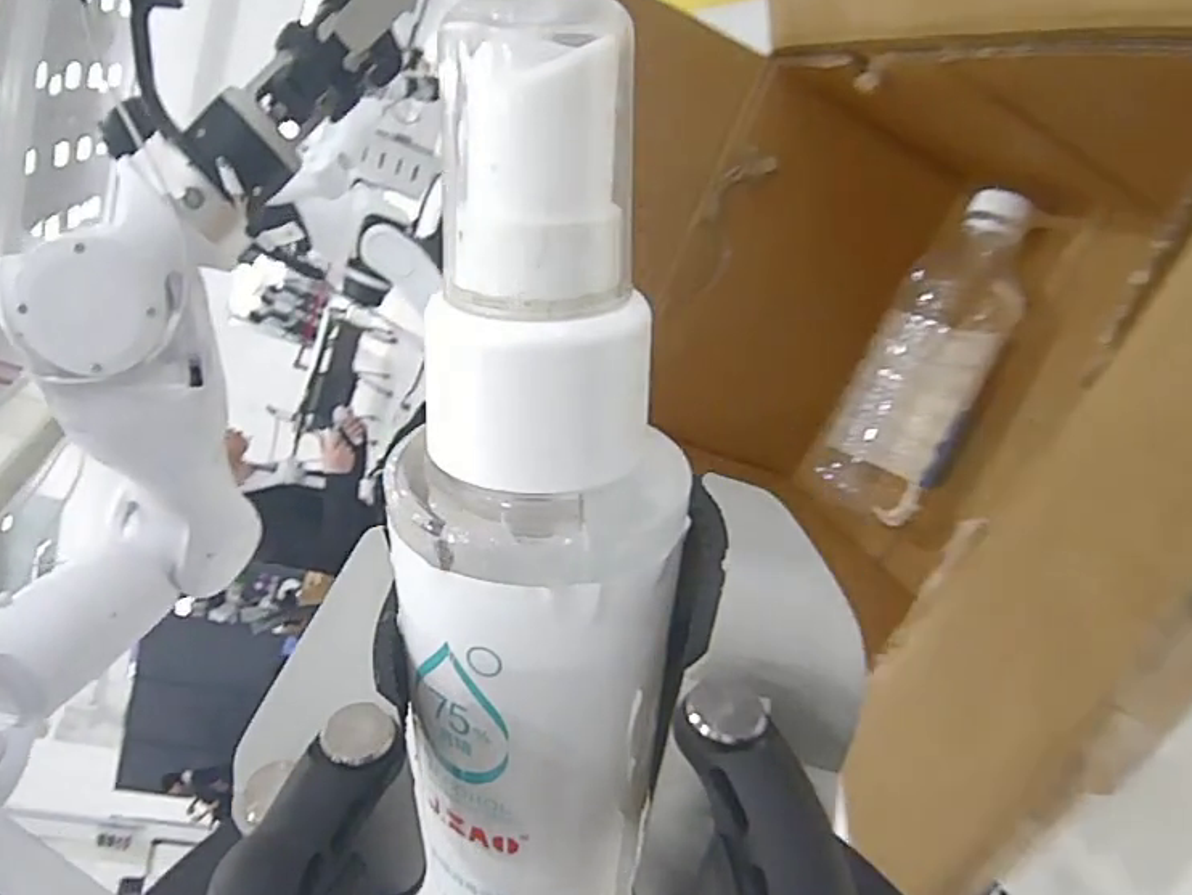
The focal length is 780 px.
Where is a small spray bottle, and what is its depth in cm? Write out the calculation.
Position in the image: (538, 497)
Endpoints: (386, 486), (689, 486)
Span in pixels = 689 − 386 = 303 px
Physical span ≈ 3.9 cm
Distance = focal length × physical span ÷ span in pixels = 780 × 3.9 ÷ 303 = 10.0 cm
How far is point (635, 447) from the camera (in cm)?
9.6
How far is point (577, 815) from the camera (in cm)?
11.1
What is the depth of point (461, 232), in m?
0.08
